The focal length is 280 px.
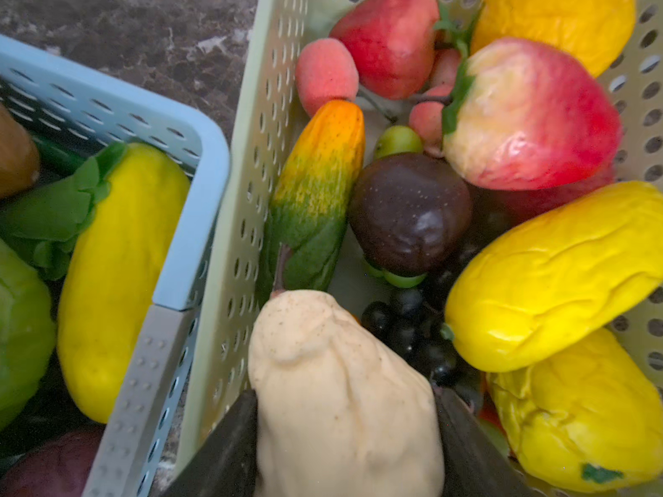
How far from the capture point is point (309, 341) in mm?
84

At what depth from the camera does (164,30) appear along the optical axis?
0.648ft

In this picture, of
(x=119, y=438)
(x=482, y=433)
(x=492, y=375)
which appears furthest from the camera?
(x=492, y=375)

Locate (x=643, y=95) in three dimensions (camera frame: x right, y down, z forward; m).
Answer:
(0.176, -0.081, 0.149)

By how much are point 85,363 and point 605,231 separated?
219 mm

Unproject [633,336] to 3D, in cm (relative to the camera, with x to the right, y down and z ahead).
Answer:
(15.7, 4.2, 13.7)

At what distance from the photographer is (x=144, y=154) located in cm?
13.2

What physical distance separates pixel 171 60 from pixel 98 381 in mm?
186

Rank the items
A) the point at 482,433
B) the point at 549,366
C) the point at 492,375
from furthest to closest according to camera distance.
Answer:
the point at 492,375 → the point at 549,366 → the point at 482,433

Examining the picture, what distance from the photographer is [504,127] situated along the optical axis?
111 mm

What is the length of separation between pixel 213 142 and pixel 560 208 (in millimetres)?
150

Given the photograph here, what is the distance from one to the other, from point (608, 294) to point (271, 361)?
0.127 metres

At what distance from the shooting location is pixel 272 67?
0.420 ft

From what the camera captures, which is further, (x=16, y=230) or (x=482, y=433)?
(x=16, y=230)

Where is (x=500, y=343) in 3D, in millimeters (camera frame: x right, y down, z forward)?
(65, 34, 105)

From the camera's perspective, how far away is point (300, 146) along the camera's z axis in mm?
151

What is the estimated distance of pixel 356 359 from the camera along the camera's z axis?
81mm

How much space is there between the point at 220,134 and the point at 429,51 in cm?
13.6

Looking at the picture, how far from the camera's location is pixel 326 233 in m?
0.142

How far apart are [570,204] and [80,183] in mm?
222

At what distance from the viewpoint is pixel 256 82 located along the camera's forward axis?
110 millimetres

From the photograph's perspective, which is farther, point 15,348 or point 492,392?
point 492,392

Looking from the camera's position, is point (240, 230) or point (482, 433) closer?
point (482, 433)
